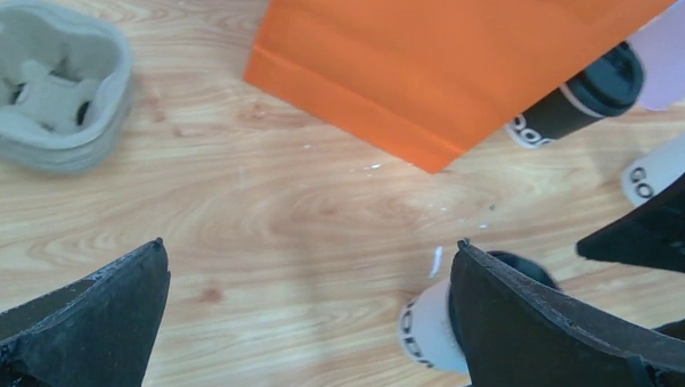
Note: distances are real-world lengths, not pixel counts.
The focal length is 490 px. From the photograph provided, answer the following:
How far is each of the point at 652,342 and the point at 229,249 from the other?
0.346 meters

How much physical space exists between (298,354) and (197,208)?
0.143 metres

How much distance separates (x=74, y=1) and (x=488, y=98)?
1.196ft

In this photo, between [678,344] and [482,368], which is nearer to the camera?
[678,344]

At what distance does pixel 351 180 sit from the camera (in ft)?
1.521

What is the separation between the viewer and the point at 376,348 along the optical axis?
0.415m

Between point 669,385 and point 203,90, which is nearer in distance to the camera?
point 669,385

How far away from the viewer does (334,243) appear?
435mm

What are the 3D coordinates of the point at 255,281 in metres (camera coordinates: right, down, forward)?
(-0.071, 0.072, 0.396)

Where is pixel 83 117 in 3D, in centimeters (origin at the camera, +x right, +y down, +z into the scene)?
(-18.8, -5.5, 34.7)

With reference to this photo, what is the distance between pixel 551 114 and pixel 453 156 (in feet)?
0.392

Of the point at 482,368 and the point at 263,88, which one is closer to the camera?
the point at 482,368

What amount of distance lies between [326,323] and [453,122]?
0.657 feet

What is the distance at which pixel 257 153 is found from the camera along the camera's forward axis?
0.437m

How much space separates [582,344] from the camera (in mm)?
81

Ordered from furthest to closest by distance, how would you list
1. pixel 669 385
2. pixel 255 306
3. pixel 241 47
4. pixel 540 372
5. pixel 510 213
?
pixel 510 213, pixel 241 47, pixel 255 306, pixel 540 372, pixel 669 385

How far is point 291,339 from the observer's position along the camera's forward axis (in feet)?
1.279

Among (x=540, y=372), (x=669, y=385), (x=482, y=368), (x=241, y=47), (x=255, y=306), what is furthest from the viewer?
(x=241, y=47)

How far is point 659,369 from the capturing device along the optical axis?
65 mm

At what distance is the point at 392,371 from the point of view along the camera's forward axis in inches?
16.26

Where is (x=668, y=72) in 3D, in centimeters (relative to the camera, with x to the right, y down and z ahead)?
(40.3, -15.0, 62.9)

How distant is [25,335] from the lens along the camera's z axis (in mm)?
75

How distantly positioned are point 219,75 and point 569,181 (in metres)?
0.402
